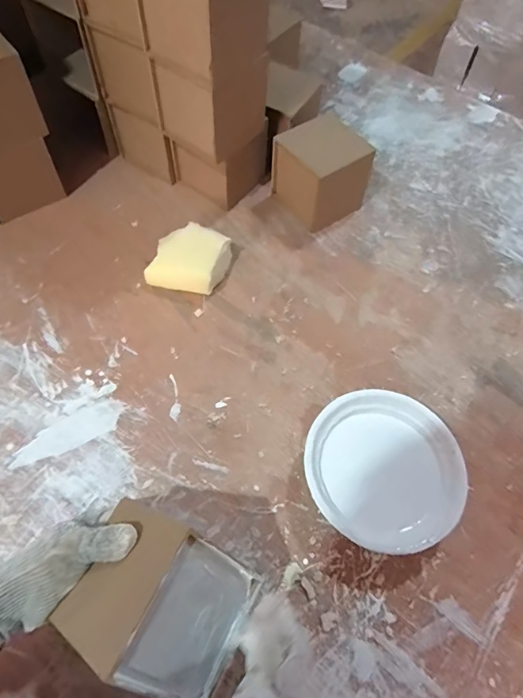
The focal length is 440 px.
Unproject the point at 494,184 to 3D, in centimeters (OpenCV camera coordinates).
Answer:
(41.2, -29.1, 78.0)

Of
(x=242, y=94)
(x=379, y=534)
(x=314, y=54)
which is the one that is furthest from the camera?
(x=314, y=54)

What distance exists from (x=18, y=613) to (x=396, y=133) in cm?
90.9

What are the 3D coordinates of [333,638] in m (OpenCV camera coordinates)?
(0.073, 0.294, 0.446)

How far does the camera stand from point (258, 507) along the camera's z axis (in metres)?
0.504

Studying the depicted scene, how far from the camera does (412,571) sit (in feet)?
1.582

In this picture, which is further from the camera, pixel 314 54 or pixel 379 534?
pixel 314 54

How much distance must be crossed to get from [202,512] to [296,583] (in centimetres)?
12.6

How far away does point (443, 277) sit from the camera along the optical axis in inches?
26.75

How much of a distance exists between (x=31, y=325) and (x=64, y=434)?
16.9 centimetres

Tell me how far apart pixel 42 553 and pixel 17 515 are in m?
0.147

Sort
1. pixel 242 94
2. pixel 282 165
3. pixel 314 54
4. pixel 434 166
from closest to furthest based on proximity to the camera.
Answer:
1. pixel 242 94
2. pixel 282 165
3. pixel 434 166
4. pixel 314 54

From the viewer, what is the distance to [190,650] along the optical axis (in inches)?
14.06

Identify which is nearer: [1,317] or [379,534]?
[379,534]

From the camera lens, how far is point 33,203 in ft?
2.294

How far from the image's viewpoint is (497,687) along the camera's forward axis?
0.434m

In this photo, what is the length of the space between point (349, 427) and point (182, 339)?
0.820 ft

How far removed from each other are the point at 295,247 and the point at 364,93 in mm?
433

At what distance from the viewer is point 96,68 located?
0.639 meters

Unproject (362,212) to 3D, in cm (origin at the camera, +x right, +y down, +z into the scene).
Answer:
(17.0, -23.0, 74.0)

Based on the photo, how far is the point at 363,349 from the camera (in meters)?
0.611

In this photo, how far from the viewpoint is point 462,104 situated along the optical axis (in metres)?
0.886

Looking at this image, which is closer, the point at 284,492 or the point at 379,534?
the point at 379,534
